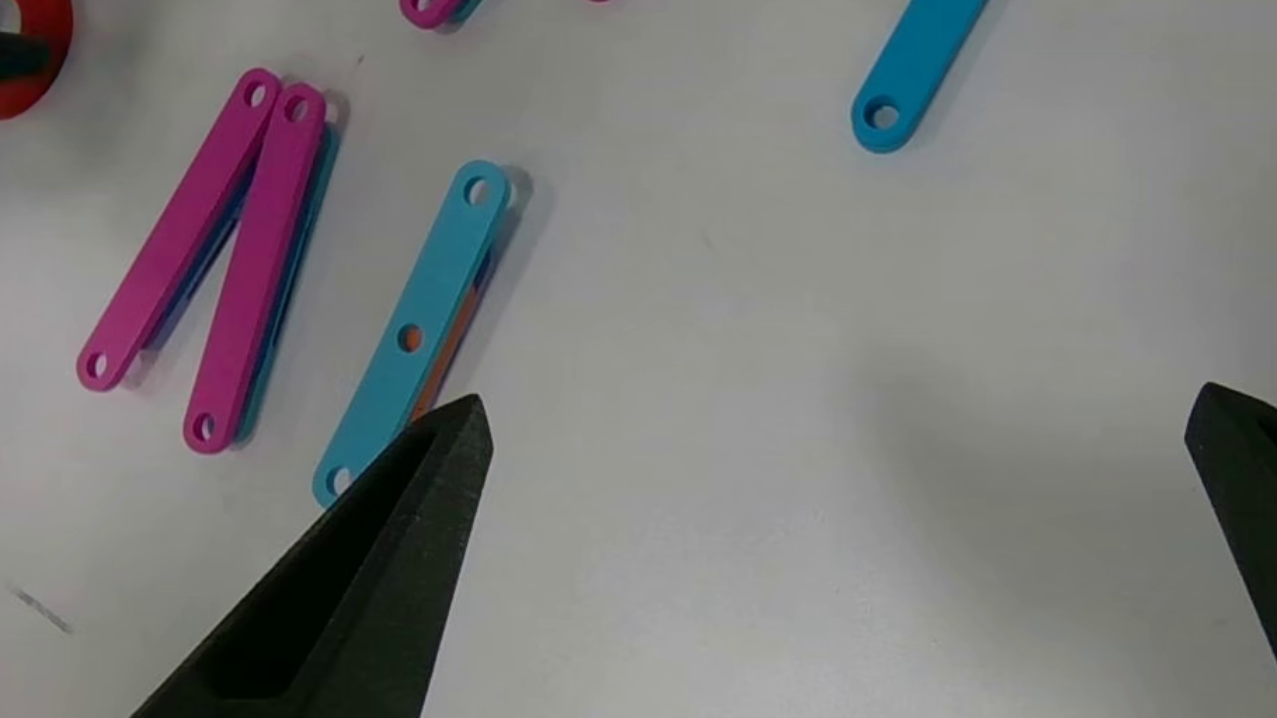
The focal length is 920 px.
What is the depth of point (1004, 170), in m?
0.248
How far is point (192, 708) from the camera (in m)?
0.074
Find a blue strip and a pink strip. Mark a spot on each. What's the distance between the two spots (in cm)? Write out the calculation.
Blue strip: pixel (459, 241), depth: about 28.2 cm
Pink strip: pixel (296, 119), depth: about 31.2 cm
Offset in the image plane: about 8.3 cm
Depth offset = 31.2 - 28.2 = 3.0 cm
Distance = sqrt(offset in the image plane^2 + depth offset^2) = sqrt(8.3^2 + 3.0^2) = 8.8 cm
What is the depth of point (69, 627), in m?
0.330
